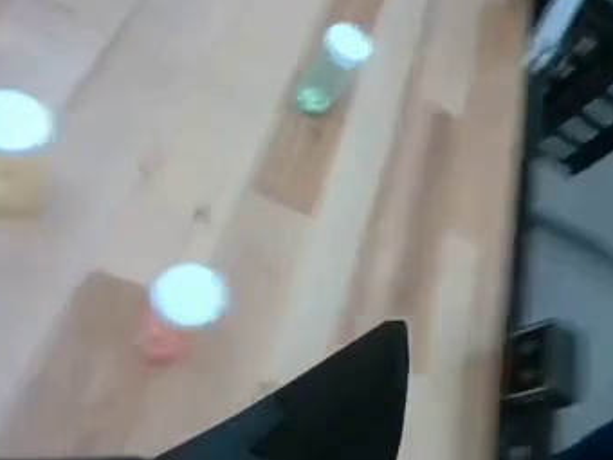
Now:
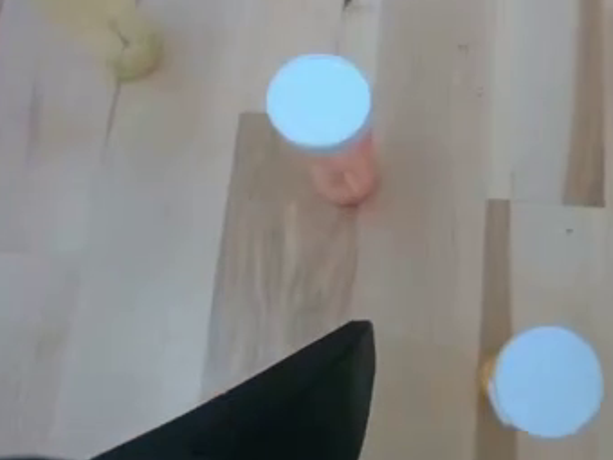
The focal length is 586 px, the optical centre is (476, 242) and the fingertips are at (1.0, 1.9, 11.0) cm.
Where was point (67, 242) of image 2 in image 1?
out of view
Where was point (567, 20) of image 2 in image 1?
[346, 274]
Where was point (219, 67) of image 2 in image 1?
[81, 231]
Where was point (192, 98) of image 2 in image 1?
[48, 247]
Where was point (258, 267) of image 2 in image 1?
[60, 392]
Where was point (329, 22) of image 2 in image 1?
[180, 227]
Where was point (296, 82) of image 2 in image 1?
[181, 280]
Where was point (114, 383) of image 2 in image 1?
out of view
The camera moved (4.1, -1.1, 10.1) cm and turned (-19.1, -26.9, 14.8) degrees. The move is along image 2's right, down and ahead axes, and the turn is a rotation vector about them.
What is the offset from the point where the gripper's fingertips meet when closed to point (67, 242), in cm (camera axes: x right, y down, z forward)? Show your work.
Same point in image 1: out of view, so can't triangulate
Depth: about 19.4 cm
Right of the camera: about -13.7 cm
Down from the camera: about 0.0 cm
Offset = (right, down, depth) - fingertips = (-13.7, 0.0, 19.4) - (1.0, 1.9, 11.0) = (-14.7, -1.9, 8.4) cm
If I closed now, would that point be between the fingertips? no
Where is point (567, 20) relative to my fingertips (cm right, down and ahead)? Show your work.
Same point in image 1: (346, 274)
Lens distortion: small
Corrected for the turn = (346, 274) rotated by (19.1, 26.9, -14.8) degrees = (612, 69)
Shift in y = 69 - 20 = 49 px
Pixels from centre = 69 - 242 = -173 px
Depth = (focal length * move down - pixels from centre * move ahead) / shift = (586 * (-1.1) - (-173) * 10.1) / 49 = (-644.6 - (-1747.3)) / 49 = 1102.7 / 49 = 22.5 cm
Right of the camera = (x - centre x) * depth / focal length = (567 - 476) * 22.5 / 586 = 3.5 cm
Down from the camera = (y - centre y) * depth / focal length = (20 - 242) * 22.5 / 586 = -8.5 cm
Offset = (right, down, depth) - fingertips = (3.5, -8.5, 22.5) - (1.0, 1.9, 11.0) = (2.5, -10.4, 11.5) cm
If I closed now, would that point be between the fingertips? no
